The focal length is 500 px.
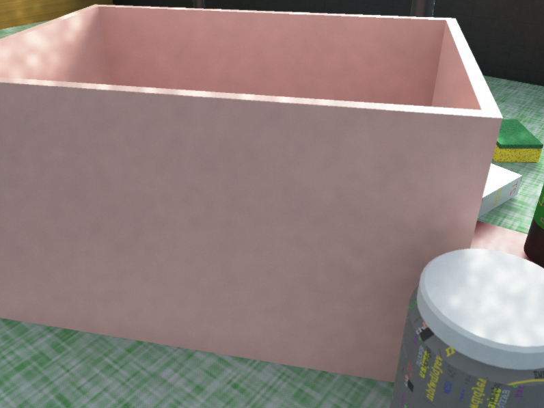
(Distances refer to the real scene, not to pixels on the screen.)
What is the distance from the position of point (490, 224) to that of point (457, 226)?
0.30 metres

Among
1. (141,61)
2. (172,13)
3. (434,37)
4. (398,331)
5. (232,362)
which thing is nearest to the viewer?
(398,331)

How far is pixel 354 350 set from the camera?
15.03 inches

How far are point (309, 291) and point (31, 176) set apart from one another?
0.705 feet

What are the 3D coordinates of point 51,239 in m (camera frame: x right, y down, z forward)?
(-0.169, 0.027, 0.387)

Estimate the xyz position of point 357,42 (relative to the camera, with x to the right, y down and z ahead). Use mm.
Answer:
(86, -163, 508)

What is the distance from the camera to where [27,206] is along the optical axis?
1.230 ft

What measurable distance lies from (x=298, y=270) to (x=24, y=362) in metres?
0.24

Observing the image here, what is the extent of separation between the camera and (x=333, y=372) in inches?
15.68

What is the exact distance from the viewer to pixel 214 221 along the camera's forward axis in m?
0.35

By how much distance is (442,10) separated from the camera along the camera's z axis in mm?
1050

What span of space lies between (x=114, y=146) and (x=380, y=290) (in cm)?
20.4

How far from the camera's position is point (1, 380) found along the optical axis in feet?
1.29

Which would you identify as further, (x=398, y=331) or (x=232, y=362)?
(x=232, y=362)

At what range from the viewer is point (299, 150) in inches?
12.00

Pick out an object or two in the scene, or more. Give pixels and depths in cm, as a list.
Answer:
- sponge (516,144): 69.7 cm

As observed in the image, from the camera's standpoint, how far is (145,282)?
0.39 m

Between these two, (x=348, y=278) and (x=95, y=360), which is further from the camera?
(x=95, y=360)
